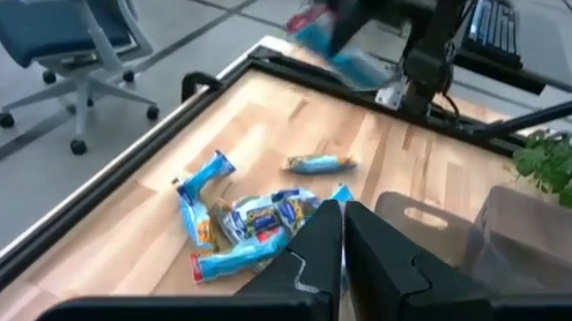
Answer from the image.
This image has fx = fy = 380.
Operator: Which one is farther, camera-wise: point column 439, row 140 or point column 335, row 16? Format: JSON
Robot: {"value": "point column 439, row 140"}
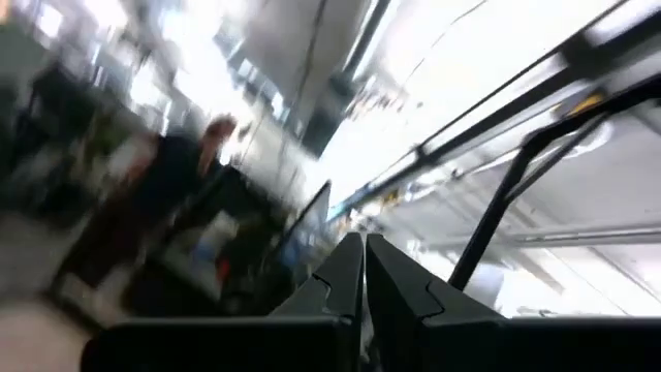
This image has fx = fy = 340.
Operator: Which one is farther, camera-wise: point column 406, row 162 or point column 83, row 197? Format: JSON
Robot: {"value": "point column 83, row 197"}
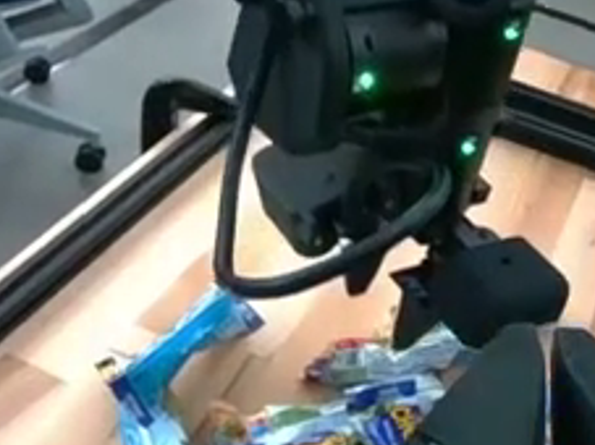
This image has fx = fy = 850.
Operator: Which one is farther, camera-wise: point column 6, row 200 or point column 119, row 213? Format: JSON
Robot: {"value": "point column 6, row 200"}
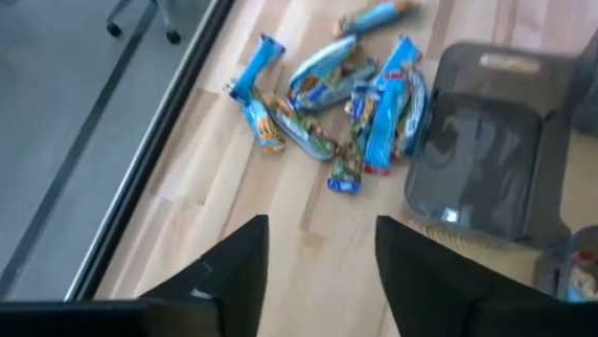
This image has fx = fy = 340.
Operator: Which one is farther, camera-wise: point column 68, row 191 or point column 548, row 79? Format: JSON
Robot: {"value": "point column 68, row 191"}
